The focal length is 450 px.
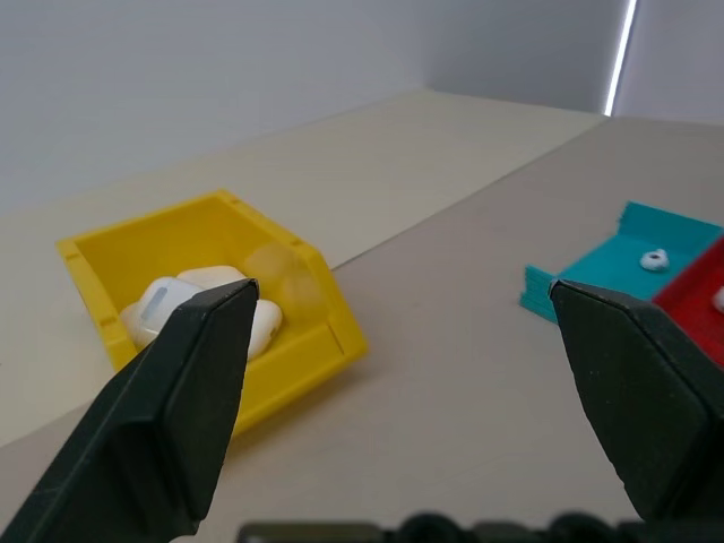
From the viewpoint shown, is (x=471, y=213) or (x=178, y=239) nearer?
(x=178, y=239)

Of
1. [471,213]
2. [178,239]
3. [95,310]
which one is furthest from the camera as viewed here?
[471,213]

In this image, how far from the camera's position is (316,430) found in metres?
0.219

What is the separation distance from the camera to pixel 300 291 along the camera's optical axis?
261 millimetres

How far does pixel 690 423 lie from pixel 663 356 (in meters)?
0.010

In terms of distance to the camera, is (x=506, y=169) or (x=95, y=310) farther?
(x=506, y=169)

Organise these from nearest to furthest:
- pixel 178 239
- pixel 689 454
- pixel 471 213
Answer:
pixel 689 454 → pixel 178 239 → pixel 471 213

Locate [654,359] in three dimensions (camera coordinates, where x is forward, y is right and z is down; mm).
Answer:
(69, 46, 13)

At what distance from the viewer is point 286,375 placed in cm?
21.8

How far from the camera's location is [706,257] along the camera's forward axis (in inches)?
11.62

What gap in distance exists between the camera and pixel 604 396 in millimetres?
81

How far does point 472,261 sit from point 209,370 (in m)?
0.307

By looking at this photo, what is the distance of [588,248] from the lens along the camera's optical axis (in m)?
0.363

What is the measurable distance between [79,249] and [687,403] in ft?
1.010

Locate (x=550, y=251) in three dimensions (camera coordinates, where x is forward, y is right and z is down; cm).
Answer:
(36.2, 15.4, -1.8)

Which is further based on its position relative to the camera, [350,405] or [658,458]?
[350,405]

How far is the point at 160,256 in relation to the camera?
0.303m

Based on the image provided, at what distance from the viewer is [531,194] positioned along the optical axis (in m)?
0.461

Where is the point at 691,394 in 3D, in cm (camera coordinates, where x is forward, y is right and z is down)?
(6.2, 4.7, 1.7)

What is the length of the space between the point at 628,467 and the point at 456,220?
0.361m

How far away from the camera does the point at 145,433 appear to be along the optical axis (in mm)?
60

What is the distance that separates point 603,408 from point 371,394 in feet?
0.545
